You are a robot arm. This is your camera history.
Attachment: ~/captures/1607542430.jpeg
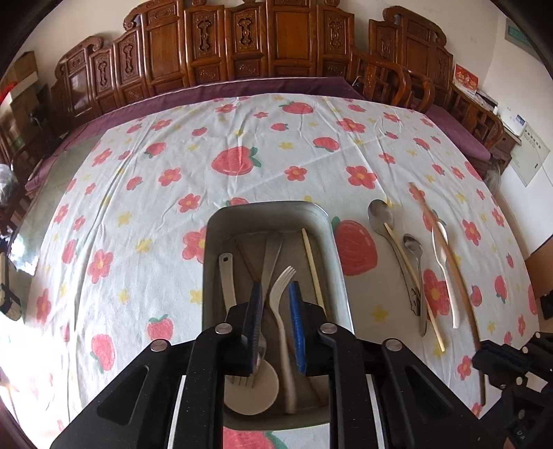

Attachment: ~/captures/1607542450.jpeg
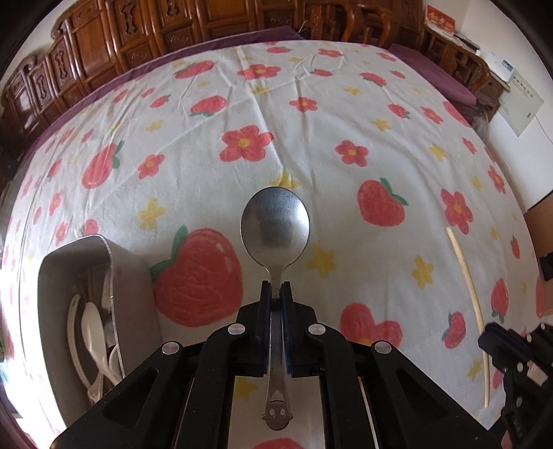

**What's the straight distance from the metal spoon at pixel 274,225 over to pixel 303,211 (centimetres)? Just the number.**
2.0

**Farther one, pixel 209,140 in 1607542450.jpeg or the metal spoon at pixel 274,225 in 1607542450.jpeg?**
pixel 209,140 in 1607542450.jpeg

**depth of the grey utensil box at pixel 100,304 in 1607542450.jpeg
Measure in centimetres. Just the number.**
14.1

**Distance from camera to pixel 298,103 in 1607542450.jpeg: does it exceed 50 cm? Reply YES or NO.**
NO.

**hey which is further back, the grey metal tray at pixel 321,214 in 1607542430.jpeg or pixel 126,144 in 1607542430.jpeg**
pixel 126,144 in 1607542430.jpeg

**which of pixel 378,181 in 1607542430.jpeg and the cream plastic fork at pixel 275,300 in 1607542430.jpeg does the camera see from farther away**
pixel 378,181 in 1607542430.jpeg

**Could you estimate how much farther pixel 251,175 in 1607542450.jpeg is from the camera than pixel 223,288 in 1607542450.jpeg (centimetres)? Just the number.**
3.6

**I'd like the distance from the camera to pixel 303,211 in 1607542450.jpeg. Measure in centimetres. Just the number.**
13.3

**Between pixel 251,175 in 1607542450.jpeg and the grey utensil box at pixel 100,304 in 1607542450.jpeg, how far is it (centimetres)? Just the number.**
19.1

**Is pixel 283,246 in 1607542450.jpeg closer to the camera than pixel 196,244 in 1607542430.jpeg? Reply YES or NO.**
YES.

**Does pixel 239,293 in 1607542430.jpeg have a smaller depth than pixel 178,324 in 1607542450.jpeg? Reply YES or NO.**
NO.

